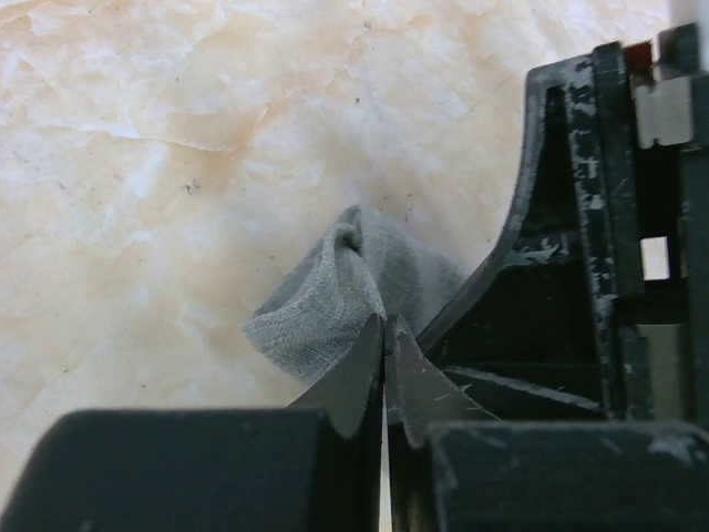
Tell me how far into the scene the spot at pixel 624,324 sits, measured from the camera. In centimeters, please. 9.2 cm.
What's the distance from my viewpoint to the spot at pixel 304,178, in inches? 8.2 in.
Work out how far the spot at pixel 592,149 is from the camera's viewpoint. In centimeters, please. 8.7 cm.
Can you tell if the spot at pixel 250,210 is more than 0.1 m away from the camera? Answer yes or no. Yes.
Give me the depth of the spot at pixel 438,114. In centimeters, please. 23.8 cm.
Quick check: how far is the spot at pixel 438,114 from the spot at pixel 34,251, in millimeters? 181 mm.
